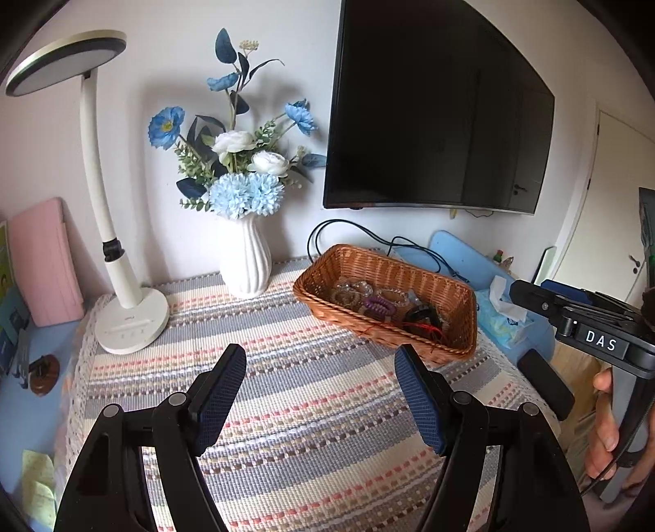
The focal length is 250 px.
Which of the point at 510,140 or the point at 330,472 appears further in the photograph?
the point at 510,140

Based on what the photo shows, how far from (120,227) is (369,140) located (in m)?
0.474

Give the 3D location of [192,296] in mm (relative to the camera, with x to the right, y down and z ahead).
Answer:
(-243, 31, 428)

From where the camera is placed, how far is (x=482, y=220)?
2.546ft

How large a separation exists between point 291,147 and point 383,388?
0.426 meters

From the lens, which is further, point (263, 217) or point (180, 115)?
point (263, 217)

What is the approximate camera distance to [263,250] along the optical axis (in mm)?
409

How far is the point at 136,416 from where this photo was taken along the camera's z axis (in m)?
0.062

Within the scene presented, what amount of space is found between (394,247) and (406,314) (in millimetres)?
315

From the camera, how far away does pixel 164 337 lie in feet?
1.134

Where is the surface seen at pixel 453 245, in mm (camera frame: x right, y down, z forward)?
(336, -88, 581)

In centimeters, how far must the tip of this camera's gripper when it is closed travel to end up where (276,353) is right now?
24.4

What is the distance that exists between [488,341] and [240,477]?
45.5cm

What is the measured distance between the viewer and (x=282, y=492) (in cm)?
19.6

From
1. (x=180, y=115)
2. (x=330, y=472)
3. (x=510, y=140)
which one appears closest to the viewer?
(x=330, y=472)

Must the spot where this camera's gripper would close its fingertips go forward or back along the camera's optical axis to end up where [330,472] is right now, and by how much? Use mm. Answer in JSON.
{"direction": "forward", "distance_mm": 90}

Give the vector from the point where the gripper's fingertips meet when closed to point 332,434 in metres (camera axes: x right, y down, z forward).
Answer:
(0.012, 0.149, 0.130)

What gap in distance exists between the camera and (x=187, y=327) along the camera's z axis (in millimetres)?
369

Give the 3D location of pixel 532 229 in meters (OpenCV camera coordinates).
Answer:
(1.221, -0.294, 1.066)

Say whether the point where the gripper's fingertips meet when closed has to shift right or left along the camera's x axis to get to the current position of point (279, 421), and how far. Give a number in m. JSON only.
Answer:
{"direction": "left", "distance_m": 0.051}

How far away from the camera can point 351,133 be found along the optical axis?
0.347 m

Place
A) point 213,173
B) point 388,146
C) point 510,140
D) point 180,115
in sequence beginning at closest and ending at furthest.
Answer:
point 180,115 → point 213,173 → point 388,146 → point 510,140

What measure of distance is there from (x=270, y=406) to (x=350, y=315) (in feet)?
0.529

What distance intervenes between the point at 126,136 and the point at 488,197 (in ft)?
2.749

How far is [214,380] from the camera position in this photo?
0.270ft

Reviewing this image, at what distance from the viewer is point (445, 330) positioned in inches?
15.53

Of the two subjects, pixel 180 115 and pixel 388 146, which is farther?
pixel 388 146
